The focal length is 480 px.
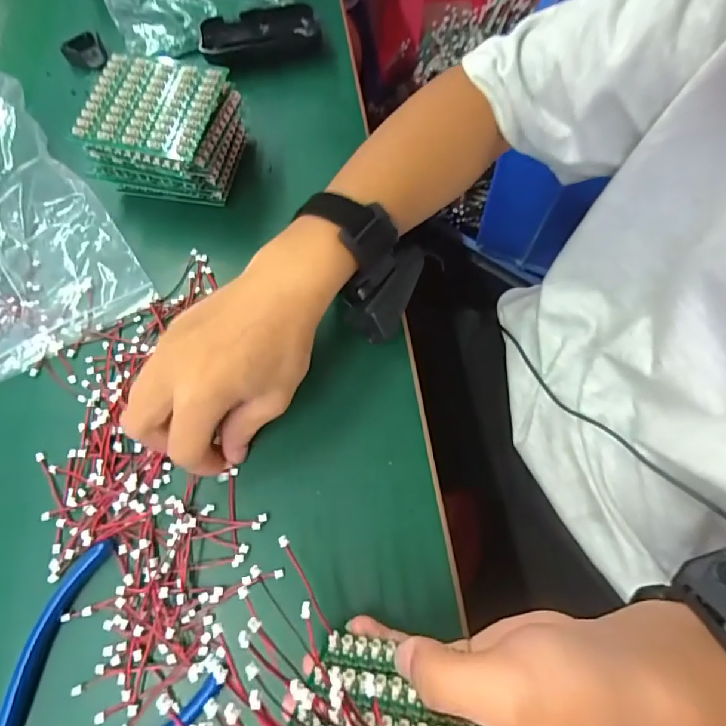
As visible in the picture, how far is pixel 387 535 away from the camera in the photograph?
0.297 meters

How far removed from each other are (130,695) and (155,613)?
1.46 inches

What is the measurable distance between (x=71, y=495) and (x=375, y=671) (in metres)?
0.201

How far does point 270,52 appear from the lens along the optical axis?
41.6 centimetres

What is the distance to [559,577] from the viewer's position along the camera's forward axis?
453 millimetres

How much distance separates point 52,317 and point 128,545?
16.7 cm

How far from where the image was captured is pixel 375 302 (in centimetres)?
29.9

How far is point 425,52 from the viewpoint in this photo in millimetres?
902

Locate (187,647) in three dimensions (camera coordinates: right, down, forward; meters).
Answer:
(-0.094, 0.148, 0.279)

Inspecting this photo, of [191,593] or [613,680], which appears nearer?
[613,680]

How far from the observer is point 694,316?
29.3 centimetres

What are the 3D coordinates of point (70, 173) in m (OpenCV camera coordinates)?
(-0.239, -0.156, 0.370)

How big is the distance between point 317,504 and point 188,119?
0.266m

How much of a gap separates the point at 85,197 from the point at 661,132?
0.397 meters

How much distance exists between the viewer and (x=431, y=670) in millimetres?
214

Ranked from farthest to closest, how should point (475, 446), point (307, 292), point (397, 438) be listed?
point (475, 446), point (397, 438), point (307, 292)

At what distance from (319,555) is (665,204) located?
0.998ft

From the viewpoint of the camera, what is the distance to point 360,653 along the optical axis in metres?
0.256

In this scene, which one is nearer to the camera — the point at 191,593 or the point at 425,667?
the point at 425,667

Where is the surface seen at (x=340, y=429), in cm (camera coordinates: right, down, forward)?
(-1.5, 4.0, 31.6)

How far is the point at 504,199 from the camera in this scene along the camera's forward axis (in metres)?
0.629

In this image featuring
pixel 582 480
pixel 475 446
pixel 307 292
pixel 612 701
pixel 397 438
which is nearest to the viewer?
pixel 612 701

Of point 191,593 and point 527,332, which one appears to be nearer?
point 191,593
